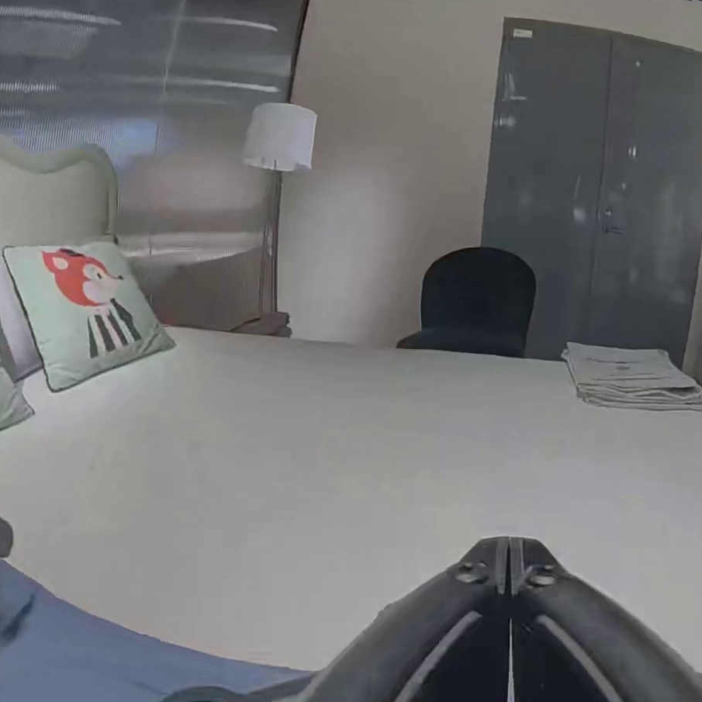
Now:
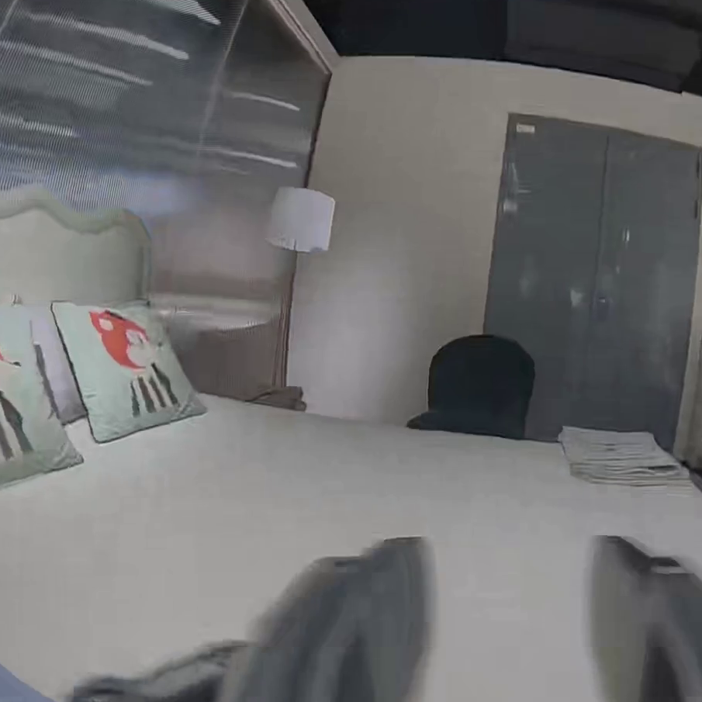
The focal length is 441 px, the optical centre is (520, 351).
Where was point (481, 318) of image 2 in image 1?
[478, 230]
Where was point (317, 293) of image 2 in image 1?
[304, 219]
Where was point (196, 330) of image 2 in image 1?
[172, 264]
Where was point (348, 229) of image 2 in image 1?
[334, 149]
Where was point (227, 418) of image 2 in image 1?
[198, 351]
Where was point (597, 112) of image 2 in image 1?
[600, 16]
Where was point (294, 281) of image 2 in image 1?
[279, 208]
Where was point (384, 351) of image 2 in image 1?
[377, 272]
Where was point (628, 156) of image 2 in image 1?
[634, 62]
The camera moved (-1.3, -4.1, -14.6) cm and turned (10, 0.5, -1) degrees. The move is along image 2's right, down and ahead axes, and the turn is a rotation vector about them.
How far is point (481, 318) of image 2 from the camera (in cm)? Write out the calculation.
In image 1: (478, 230)
Lens distortion: small
With the camera's turn undone = (478, 230) rotated by (-10, -0.5, 1) degrees = (477, 309)
Parallax in y = 309 - 318 = -9 px, too small to triangulate
Depth ≈ 285.5 cm
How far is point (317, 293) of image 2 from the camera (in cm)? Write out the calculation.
In image 1: (304, 219)
Lens distortion: too large to triangulate
Depth ≈ 272.7 cm
